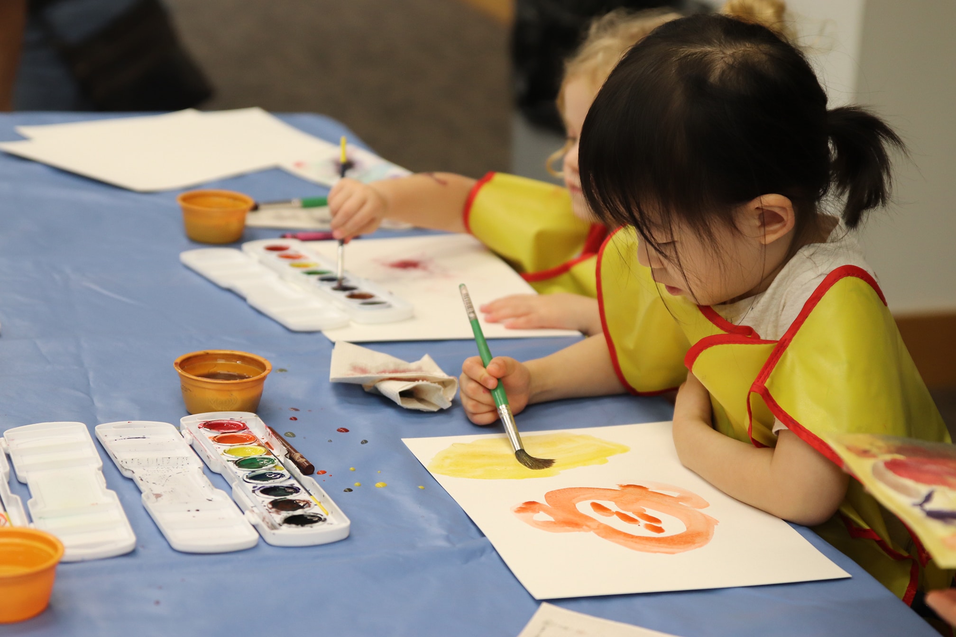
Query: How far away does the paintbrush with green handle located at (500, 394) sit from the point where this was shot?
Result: 111.3 centimetres
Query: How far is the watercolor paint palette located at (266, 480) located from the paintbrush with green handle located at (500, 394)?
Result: 21.8 centimetres
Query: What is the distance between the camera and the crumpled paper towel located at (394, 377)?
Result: 113.4 centimetres
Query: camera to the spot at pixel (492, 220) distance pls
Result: 155.9 centimetres
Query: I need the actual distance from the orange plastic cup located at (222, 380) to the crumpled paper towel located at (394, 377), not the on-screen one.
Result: 13.7 centimetres
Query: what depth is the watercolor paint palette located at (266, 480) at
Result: 97.6 centimetres
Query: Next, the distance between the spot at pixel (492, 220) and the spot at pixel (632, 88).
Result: 54.6 centimetres
